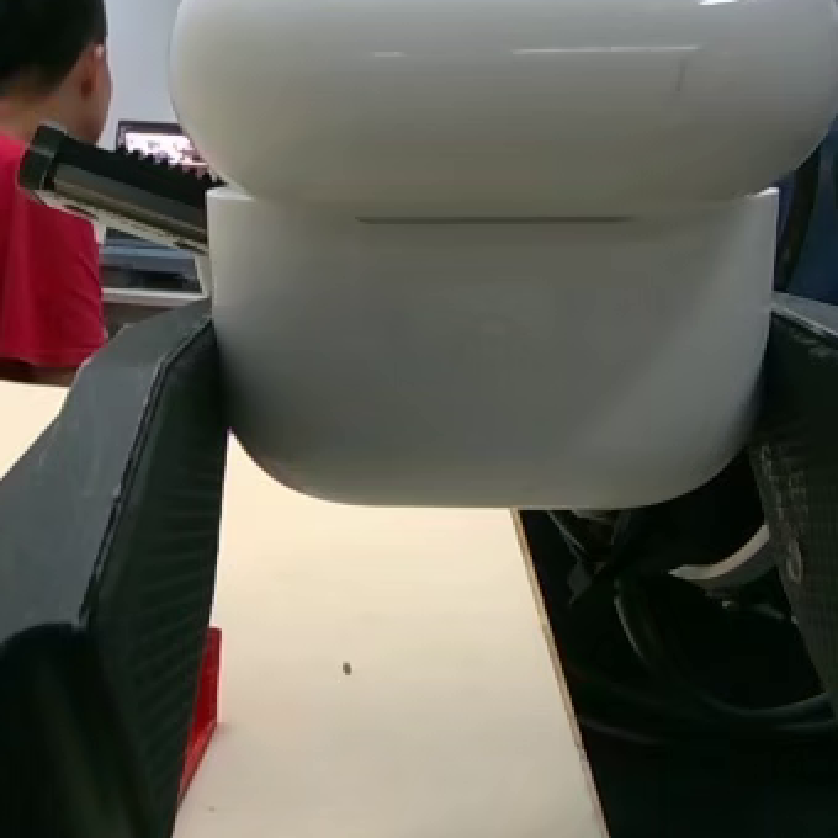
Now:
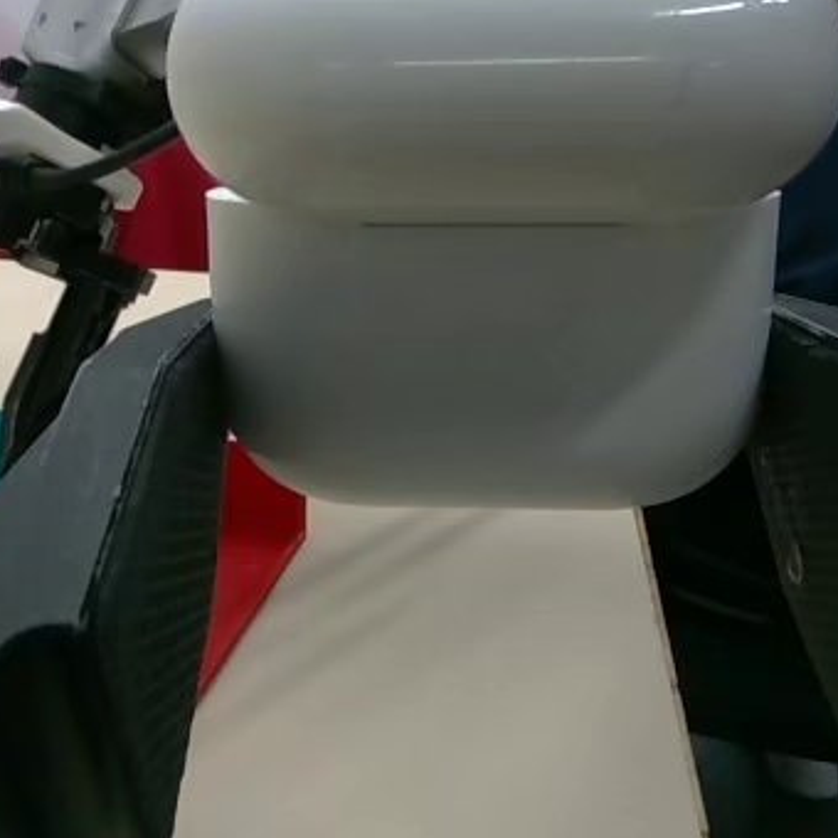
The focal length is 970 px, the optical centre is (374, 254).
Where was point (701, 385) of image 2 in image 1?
on the gripper
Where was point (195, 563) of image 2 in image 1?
on the gripper
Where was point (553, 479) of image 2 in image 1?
on the gripper
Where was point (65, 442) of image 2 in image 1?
on the gripper
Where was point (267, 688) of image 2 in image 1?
out of view
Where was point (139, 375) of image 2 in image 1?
on the gripper
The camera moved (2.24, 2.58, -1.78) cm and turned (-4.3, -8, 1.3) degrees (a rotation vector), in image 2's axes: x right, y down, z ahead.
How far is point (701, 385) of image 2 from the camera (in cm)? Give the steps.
Same point in image 1: it moves with the camera, so can't triangulate
Estimated depth: about 8.4 cm
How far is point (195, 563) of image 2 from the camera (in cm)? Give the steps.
Same point in image 1: it moves with the camera, so can't triangulate
Estimated depth: about 7.7 cm
